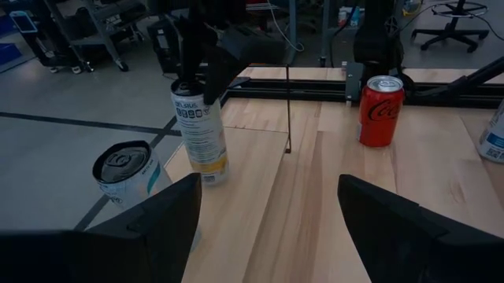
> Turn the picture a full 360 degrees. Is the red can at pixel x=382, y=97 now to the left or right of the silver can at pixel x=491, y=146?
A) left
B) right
A)
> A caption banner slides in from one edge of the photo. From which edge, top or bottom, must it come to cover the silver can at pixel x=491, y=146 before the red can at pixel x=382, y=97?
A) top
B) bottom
B)
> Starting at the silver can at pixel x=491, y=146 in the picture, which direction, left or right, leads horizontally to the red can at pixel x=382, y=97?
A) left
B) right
A)
